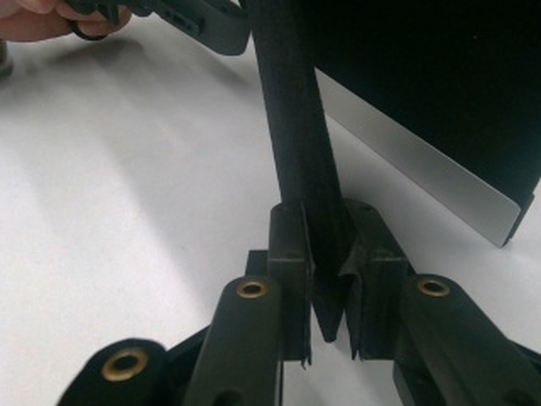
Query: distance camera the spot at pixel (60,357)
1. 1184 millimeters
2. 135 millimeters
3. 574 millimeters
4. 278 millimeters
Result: 2. 135 millimeters
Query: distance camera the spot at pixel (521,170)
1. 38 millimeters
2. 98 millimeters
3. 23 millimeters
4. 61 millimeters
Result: 2. 98 millimeters
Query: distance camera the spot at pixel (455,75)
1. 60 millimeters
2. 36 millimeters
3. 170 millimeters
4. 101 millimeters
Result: 4. 101 millimeters
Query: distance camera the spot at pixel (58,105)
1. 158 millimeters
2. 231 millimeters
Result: 2. 231 millimeters
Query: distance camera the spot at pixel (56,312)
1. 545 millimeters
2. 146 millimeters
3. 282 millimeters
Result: 2. 146 millimeters
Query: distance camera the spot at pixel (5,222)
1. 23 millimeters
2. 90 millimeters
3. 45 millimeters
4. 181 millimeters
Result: 4. 181 millimeters
